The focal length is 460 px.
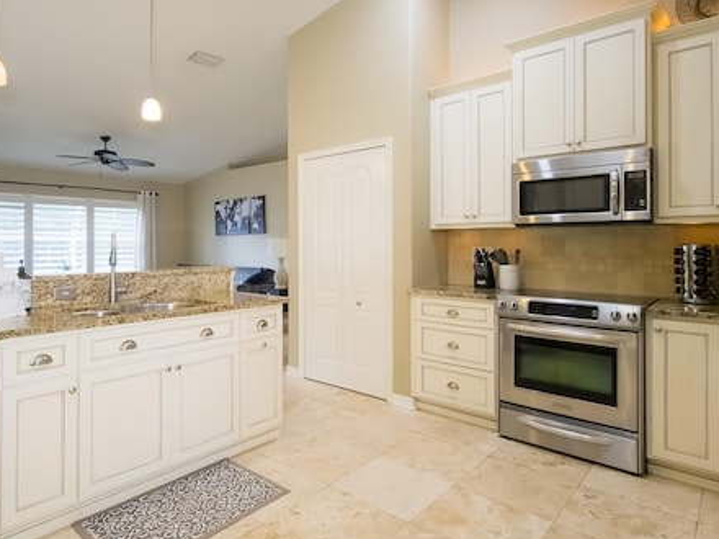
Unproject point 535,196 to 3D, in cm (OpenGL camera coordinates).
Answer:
(113, 49, -321)

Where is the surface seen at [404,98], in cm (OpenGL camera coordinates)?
(32, 130, -355)

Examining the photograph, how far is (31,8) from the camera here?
3.37 m

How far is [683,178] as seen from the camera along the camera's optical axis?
112 inches

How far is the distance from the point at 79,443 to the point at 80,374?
0.99 ft

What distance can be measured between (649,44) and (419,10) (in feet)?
5.19

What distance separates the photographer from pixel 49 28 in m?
3.64

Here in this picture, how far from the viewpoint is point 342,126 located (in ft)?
12.9

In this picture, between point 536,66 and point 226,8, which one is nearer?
point 536,66

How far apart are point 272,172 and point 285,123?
3.53 ft

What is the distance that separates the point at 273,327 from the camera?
2806mm

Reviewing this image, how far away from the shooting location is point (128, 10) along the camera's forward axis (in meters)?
3.64

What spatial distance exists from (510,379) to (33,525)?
8.73ft

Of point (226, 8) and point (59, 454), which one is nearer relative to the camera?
point (59, 454)

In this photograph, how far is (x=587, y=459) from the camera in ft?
9.29

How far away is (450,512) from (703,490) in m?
1.35

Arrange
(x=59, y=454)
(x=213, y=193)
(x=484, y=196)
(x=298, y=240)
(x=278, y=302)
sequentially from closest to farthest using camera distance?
(x=59, y=454) → (x=278, y=302) → (x=484, y=196) → (x=298, y=240) → (x=213, y=193)

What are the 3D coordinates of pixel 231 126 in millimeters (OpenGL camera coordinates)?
(-1878, 2071, -6447)

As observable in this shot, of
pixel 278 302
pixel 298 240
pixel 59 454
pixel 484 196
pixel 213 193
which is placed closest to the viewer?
pixel 59 454

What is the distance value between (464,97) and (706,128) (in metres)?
1.45

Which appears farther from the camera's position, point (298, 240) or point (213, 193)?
point (213, 193)

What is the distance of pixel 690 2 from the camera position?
10.3 feet

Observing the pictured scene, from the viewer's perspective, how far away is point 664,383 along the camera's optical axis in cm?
266
